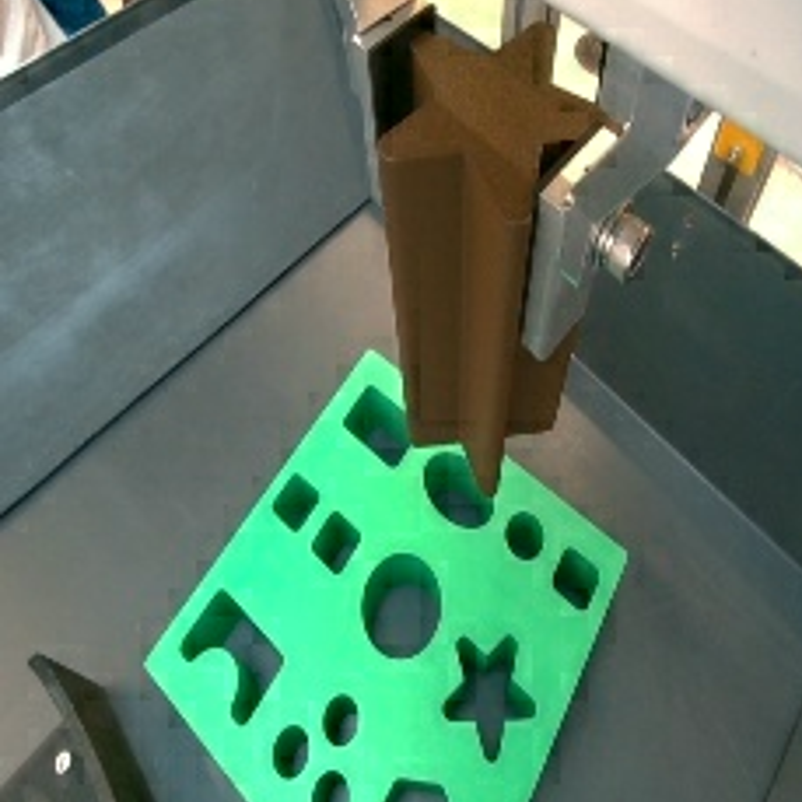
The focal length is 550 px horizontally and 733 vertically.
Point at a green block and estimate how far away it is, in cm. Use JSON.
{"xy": [299, 663], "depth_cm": 34.7}
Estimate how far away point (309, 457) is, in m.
0.412
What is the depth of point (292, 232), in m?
0.562
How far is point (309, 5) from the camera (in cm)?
55.6
